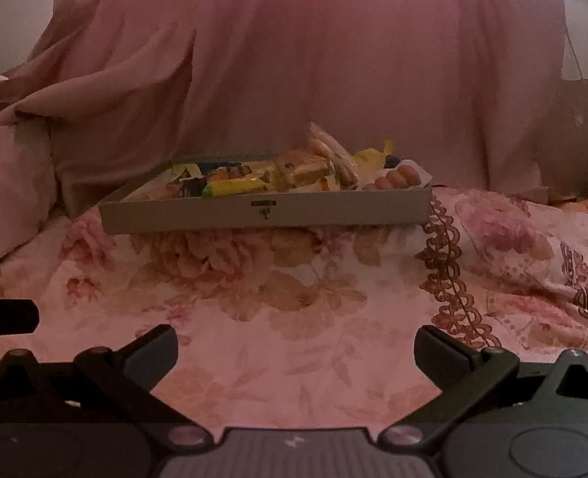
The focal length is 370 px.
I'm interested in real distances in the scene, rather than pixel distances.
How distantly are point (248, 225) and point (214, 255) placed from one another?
0.065 m

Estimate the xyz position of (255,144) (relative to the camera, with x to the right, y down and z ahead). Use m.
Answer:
(-0.068, -0.168, 0.643)

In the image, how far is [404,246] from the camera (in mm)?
368

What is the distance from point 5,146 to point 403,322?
0.536 meters

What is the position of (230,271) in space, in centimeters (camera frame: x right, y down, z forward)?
(-6.7, 3.4, 38.8)

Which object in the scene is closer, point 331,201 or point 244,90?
point 331,201

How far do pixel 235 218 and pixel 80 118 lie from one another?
337 millimetres

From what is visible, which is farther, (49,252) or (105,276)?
(49,252)

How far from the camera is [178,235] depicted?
1.324 ft

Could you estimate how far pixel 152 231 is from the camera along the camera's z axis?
1.194ft

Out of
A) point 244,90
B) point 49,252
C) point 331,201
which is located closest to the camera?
point 331,201

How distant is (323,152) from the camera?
40.3 cm

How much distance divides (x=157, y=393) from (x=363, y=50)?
1.957 feet

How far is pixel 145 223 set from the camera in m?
0.360

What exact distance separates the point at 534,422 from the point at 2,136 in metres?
0.577

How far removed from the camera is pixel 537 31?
51.9 centimetres

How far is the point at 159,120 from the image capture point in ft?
1.804

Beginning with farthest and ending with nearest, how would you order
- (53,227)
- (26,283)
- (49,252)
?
(53,227), (49,252), (26,283)

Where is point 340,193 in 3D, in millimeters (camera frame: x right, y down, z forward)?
(43, -42, 342)

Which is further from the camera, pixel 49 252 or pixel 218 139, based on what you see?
pixel 218 139

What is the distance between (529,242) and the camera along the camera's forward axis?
338mm

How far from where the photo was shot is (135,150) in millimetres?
551

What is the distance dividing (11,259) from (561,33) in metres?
1.013
